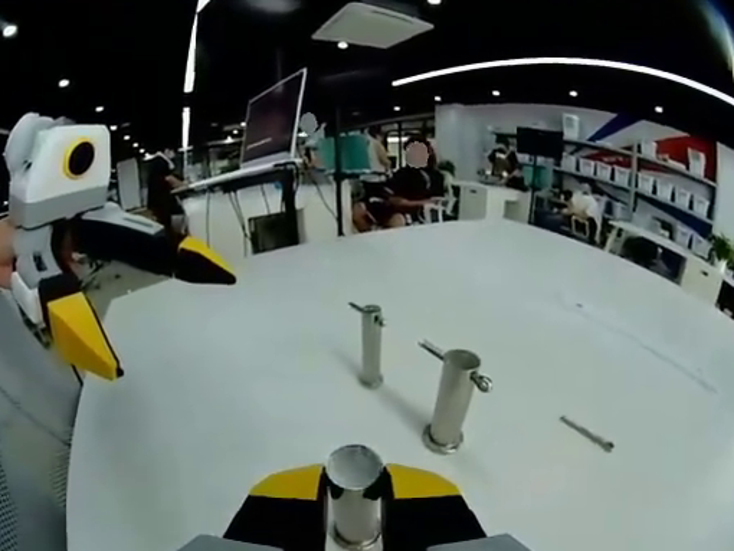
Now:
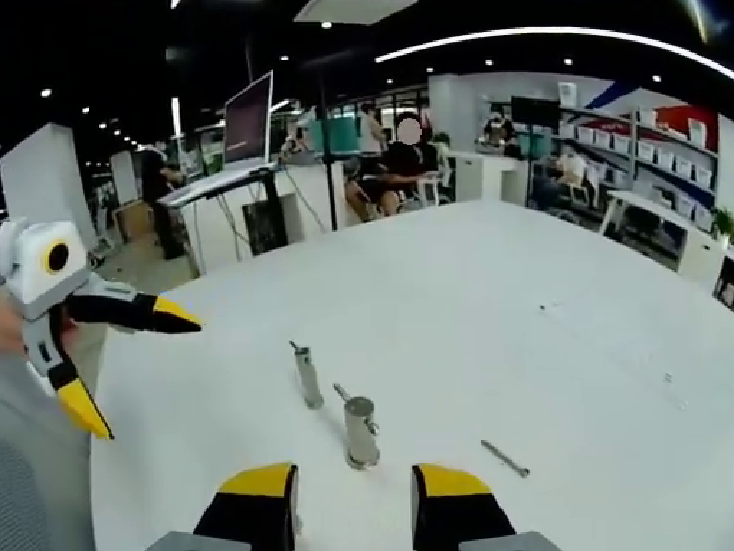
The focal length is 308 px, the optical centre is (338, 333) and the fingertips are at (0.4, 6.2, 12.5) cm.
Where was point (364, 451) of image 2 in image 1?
[448, 429]
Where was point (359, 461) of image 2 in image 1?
[440, 442]
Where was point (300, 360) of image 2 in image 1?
[367, 319]
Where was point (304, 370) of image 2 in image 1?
[369, 335]
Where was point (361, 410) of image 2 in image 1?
[466, 363]
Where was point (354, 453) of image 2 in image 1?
[436, 432]
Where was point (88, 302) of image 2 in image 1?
[99, 231]
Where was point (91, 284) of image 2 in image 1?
[106, 211]
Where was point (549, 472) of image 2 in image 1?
[626, 446]
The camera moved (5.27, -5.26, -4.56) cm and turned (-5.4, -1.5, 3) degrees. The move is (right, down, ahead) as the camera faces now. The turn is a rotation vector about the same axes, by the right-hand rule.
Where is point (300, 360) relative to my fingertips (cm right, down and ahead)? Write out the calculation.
Same point in image 1: (367, 319)
Lens distortion: small
Corrected for the turn = (367, 319) rotated by (5.4, 1.5, -3) degrees = (374, 288)
Shift in x = 374 - 300 = 74 px
Pixels from centre = 374 - 338 = 36 px
Depth = (focal length * move right - pixels from centre * move ahead) / shift = (308 * 5.27 - 36 * (-4.56)) / 74 = (1623.16 - (-164.16)) / 74 = 1787.32 / 74 = 24.2 cm
Right of the camera = (x - centre x) * depth / focal length = (300 - 338) * 24.2 / 308 = -3.0 cm
Down from the camera = (y - centre y) * depth / focal length = (360 - 333) * 24.2 / 308 = 2.1 cm
From the fingertips = (right, down, depth) - fingertips = (-3.0, 2.1, 24.2) - (0.4, 6.2, 12.5) = (-3.4, -4.1, 11.7) cm
Would the fingertips close on that exact spot? no
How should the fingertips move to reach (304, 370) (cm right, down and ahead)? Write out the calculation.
Same point in image 1: (369, 335)
Lens distortion: small
Corrected for the turn = (369, 335) rotated by (5.4, 1.5, -3) degrees = (377, 304)
Shift in x = 377 - 304 = 73 px
Pixels from centre = 377 - 338 = 39 px
Depth = (focal length * move right - pixels from centre * move ahead) / shift = (308 * 5.27 - 39 * (-4.56)) / 73 = (1623.16 - (-177.84)) / 73 = 1801 / 73 = 24.7 cm
Right of the camera = (x - centre x) * depth / focal length = (304 - 338) * 24.7 / 308 = -2.7 cm
Down from the camera = (y - centre y) * depth / focal length = (370 - 333) * 24.7 / 308 = 3.0 cm
From the fingertips = (right, down, depth) - fingertips = (-2.7, 3.0, 24.7) - (0.4, 6.2, 12.5) = (-3.1, -3.2, 12.2) cm
Would the fingertips close on that exact spot? no
